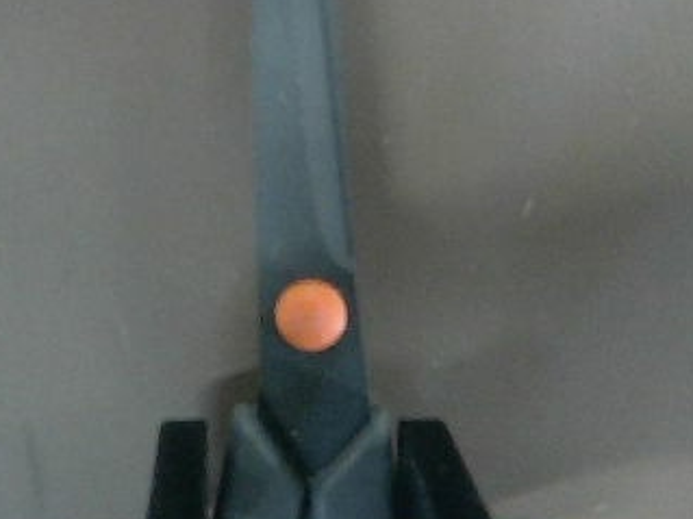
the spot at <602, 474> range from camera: 0.170 meters.
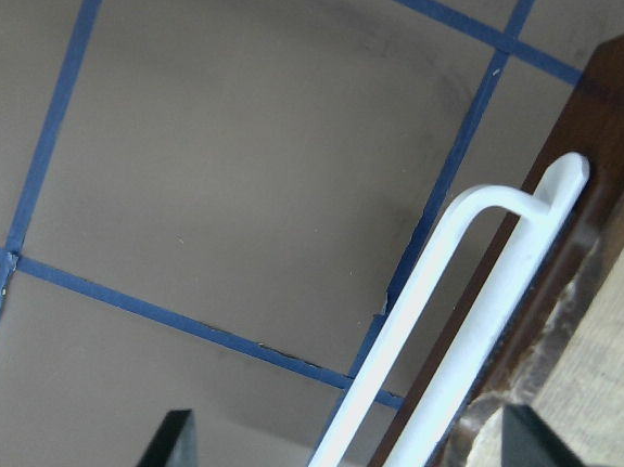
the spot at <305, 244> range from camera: 0.328 meters.
